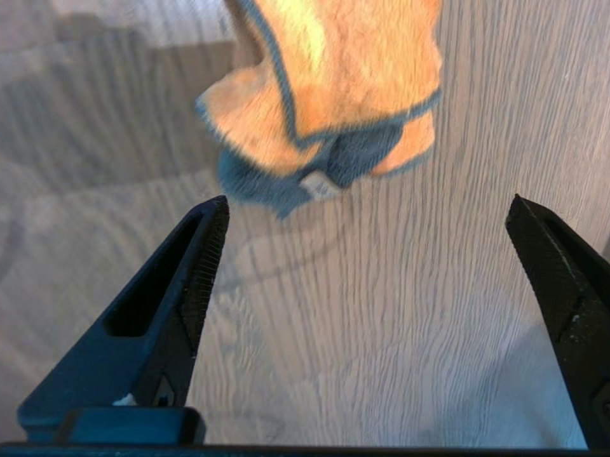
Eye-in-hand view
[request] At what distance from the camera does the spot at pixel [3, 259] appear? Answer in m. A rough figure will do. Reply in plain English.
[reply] Measured from the camera, the spot at pixel [3, 259] is 0.23 meters away.
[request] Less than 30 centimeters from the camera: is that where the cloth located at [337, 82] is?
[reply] Yes
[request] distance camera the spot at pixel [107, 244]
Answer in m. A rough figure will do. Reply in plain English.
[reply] In camera coordinates, the spot at pixel [107, 244] has a depth of 0.24 meters.
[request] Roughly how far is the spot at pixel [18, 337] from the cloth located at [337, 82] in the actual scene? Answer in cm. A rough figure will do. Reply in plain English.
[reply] The spot at pixel [18, 337] and the cloth located at [337, 82] sit about 24 centimeters from each other.
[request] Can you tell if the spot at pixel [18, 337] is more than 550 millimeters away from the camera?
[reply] No
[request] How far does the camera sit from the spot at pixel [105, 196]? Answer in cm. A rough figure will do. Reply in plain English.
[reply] Relative to the camera, the spot at pixel [105, 196] sits at a depth of 23 centimeters.
